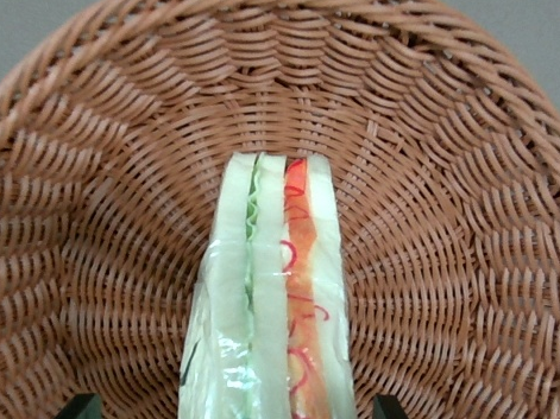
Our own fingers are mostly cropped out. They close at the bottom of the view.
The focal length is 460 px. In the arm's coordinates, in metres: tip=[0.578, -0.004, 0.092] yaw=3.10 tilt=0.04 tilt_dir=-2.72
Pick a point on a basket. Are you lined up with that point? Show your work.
Basket: at (74, 214)
Going straight down, the gripper lands at: (240, 402)
Error right in the picture ≈ -0.085 m
Error up in the picture ≈ 0.064 m
Picture right, in the arm's axes = (cos(yaw), sin(yaw)) = (cos(3.10), sin(3.10)) = (-0.999, 0.042)
Picture up, in the arm's axes = (-sin(yaw), cos(yaw)) = (-0.042, -0.999)
Move = error right × picture right + error up × picture up = -0.085 × (-0.999, 0.042) + 0.064 × (-0.042, -0.999) = (0.082, -0.068) m
Target = tip + move = (0.578, -0.004) + (0.082, -0.068) = (0.660, -0.072) m
Distance to move = √(0.082² + (-0.068)²) = 0.107 m
Lined up (within 0.02 m)? 0.107 ≥ 0.02, so no
